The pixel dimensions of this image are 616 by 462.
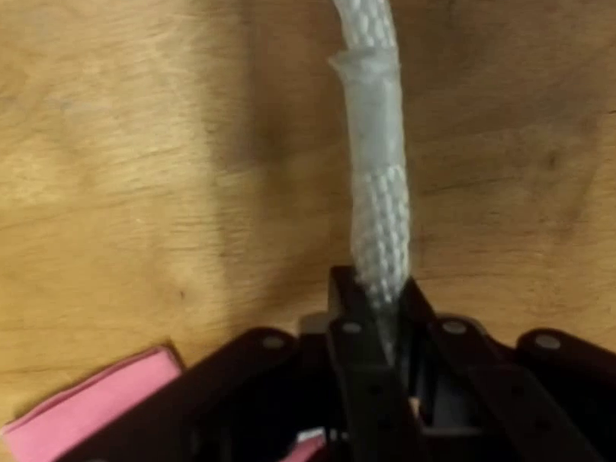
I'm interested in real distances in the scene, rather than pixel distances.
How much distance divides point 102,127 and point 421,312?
125 millimetres

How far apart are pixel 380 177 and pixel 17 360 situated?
16.6cm

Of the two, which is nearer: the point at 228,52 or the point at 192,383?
the point at 192,383

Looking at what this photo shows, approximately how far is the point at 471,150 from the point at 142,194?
11.8 centimetres

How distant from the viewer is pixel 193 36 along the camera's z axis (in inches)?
7.21

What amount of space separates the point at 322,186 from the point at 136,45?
79 mm

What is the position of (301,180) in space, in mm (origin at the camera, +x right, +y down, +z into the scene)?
(-3, -18, 200)

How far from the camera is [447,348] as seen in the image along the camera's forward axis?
12.2cm

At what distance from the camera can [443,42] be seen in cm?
18.8

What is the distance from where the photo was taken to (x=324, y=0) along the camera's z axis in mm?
182

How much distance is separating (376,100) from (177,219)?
0.09 metres

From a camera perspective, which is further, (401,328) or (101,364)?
(101,364)

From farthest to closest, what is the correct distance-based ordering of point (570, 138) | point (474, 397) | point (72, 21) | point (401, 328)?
point (570, 138)
point (72, 21)
point (401, 328)
point (474, 397)

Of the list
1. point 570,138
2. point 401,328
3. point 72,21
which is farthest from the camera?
point 570,138

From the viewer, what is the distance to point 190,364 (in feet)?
0.73

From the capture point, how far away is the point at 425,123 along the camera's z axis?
0.20 m

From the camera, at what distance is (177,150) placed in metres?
0.20

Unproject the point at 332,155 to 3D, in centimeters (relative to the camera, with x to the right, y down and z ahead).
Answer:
(0.8, -2.7, 19.8)

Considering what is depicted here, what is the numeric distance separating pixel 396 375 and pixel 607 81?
147 millimetres

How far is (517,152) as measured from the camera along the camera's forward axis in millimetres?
202

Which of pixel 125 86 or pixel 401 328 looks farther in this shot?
pixel 125 86

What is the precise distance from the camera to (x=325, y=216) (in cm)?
20.5

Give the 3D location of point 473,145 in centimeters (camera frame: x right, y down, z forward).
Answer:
(5.7, -3.0, 20.0)
